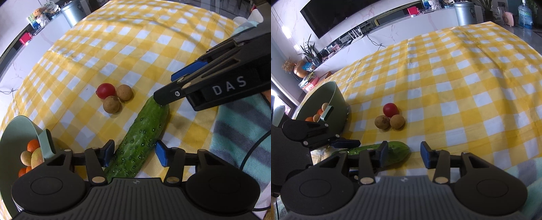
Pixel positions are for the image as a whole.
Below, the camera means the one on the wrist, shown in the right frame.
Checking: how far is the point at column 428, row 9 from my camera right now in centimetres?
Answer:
Roughly 125.9 centimeters.
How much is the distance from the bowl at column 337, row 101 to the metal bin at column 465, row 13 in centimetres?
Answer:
Around 153.8 centimeters.
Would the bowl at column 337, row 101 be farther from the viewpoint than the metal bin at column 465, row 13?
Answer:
No.
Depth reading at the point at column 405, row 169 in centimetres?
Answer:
The point at column 405, row 169 sits about 17.8 centimeters away.
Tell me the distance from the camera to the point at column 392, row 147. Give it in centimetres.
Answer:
It's roughly 15.8 centimeters from the lens.
